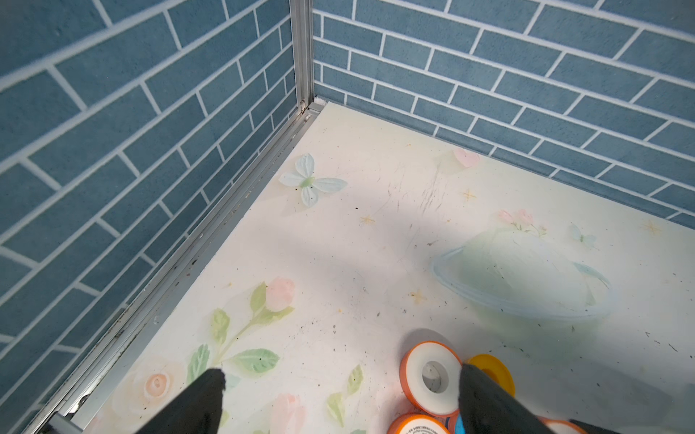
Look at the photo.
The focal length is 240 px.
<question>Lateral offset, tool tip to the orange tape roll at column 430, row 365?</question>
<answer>right: 4.5 inches</answer>
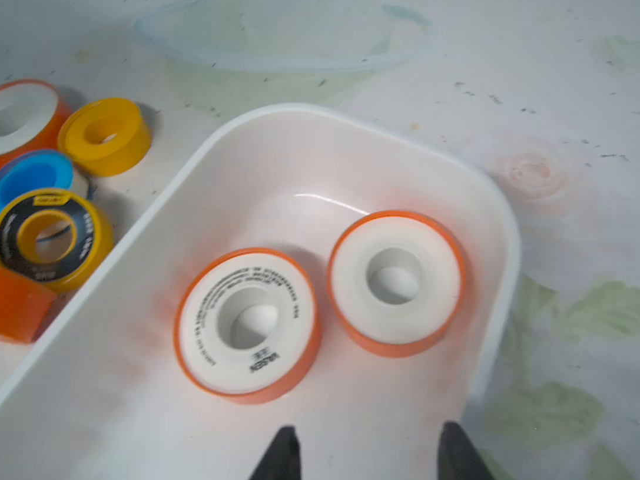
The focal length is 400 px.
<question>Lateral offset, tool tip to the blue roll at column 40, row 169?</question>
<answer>left: 8.6 inches</answer>
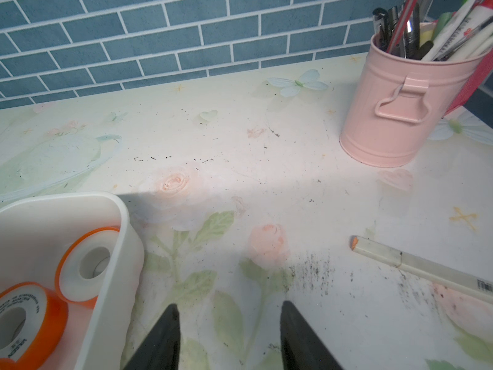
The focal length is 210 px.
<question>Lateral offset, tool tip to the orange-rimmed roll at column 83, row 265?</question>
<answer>left: 5.7 inches</answer>
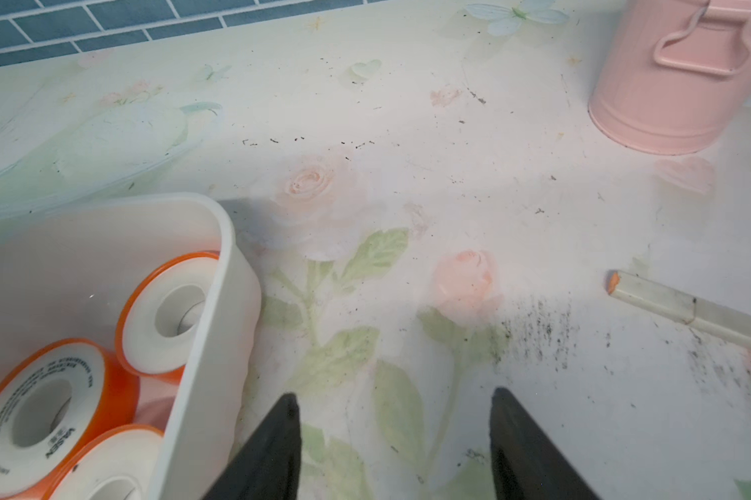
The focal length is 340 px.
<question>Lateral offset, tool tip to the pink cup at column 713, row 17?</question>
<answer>right: 6.8 inches</answer>
